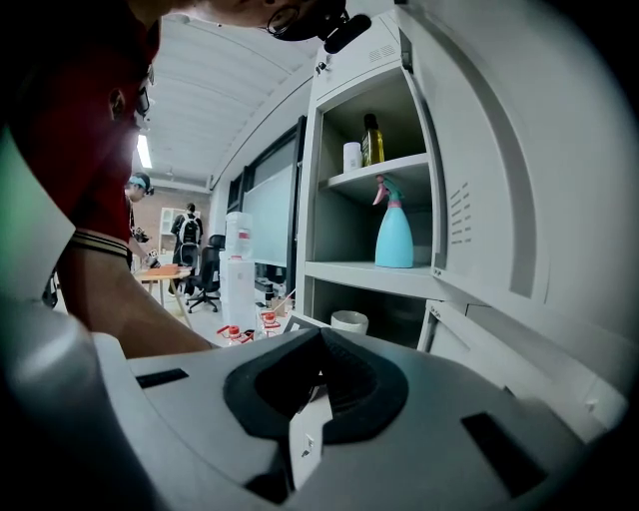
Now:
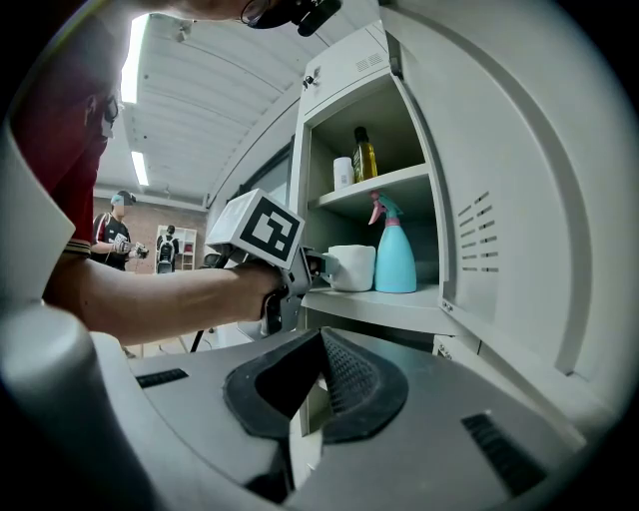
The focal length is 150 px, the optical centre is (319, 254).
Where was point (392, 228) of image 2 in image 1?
[394, 209]
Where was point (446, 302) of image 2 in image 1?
[437, 269]
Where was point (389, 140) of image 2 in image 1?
[395, 126]
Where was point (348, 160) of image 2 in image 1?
[358, 145]
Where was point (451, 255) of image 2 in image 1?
[443, 231]
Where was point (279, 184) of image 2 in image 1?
[285, 165]
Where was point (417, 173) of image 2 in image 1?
[419, 161]
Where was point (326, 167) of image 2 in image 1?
[336, 150]
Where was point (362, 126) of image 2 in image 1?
[372, 113]
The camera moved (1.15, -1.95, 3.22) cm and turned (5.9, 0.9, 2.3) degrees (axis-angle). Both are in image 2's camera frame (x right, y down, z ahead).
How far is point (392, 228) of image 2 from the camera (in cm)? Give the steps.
Same point in image 1: (394, 209)
Lens distortion: small
Without the rotation = (394, 209) rotated by (-5.9, -0.9, -2.3) degrees = (388, 223)
Disparity in y = 223 - 228 = -5 px, too small to triangulate
Depth by eye: about 28.0 cm
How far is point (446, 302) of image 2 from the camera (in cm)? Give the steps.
Same point in image 1: (437, 269)
Lens distortion: too large to triangulate
Depth by eye: about 11.9 cm
